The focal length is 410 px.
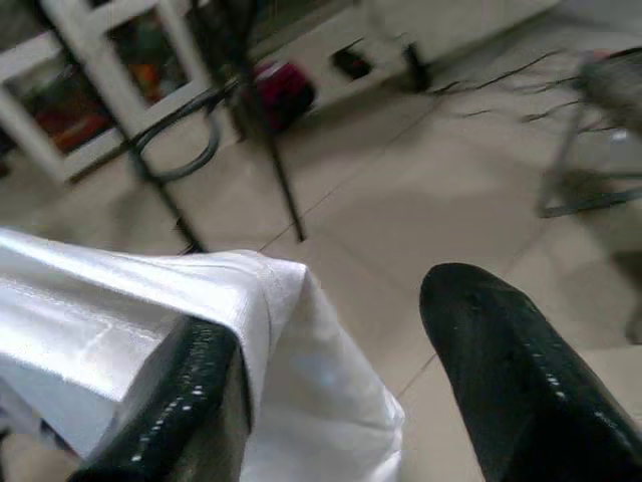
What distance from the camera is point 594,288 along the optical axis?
85.1 cm

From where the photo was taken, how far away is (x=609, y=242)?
889 millimetres

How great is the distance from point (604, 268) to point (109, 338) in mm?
1012

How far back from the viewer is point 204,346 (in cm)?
6.7

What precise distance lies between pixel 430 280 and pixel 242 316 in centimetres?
4.8

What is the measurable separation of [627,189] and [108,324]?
3.786 ft

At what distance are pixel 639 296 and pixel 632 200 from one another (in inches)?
9.37

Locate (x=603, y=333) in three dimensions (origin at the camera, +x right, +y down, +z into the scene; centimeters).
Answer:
(57.1, 19.6, 81.2)

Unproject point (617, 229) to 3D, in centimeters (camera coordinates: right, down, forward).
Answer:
(66.4, -1.5, 90.1)

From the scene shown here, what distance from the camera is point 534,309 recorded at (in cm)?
7.1

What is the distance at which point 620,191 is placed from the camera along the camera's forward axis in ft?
3.11

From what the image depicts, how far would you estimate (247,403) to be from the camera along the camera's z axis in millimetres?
76

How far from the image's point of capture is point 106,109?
29.36 inches

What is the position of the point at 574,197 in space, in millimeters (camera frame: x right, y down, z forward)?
(610, -93, 967)

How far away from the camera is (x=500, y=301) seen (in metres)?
0.07

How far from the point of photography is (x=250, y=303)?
8.6 centimetres

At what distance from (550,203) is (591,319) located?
0.896ft
